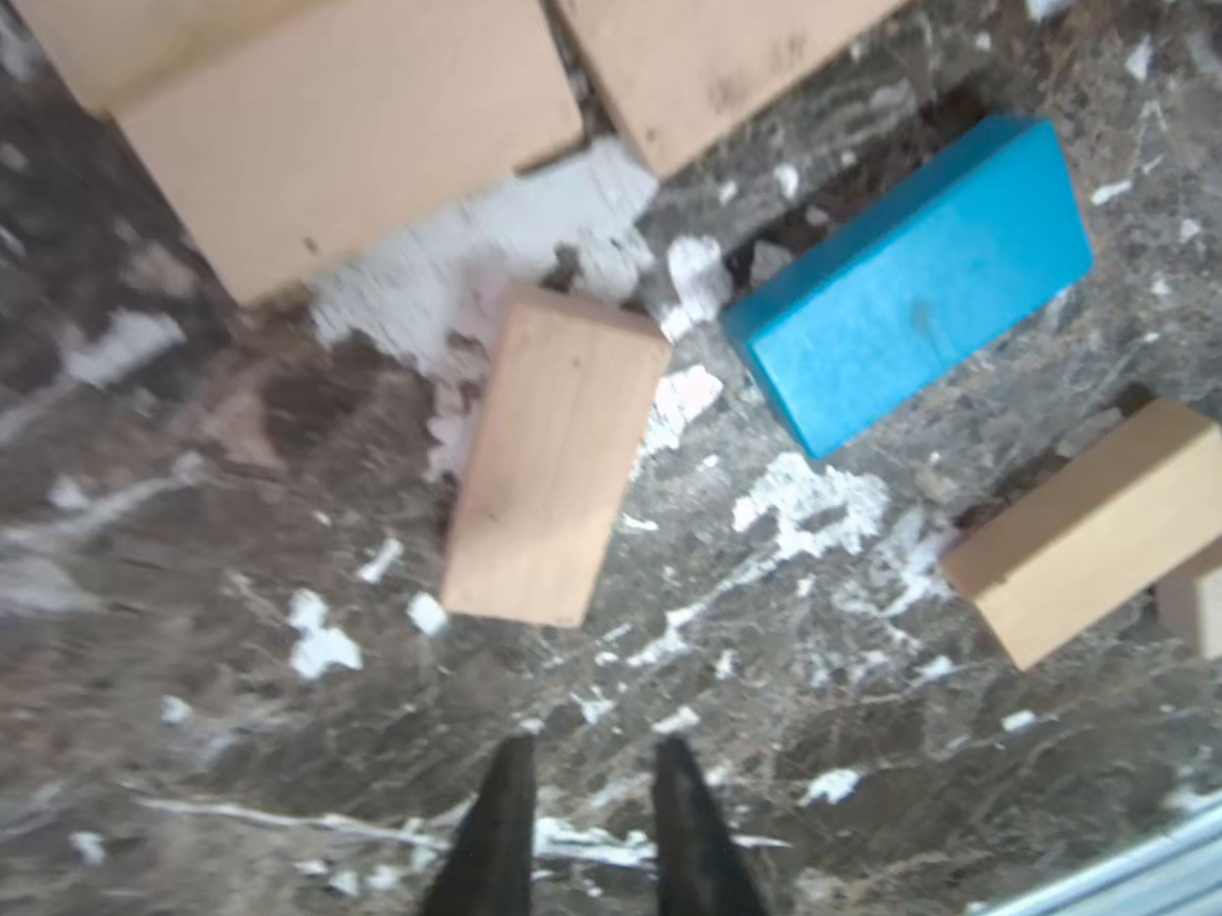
[request] the teal rectangular block at column 971, row 247 how wide
Report lengths in millimetres. Just the number.
[reply] 31
[request] Compute the depth of the teal rectangular block at column 971, row 247 in camera coordinates. Report lengths in millimetres. Just the number.
[reply] 114
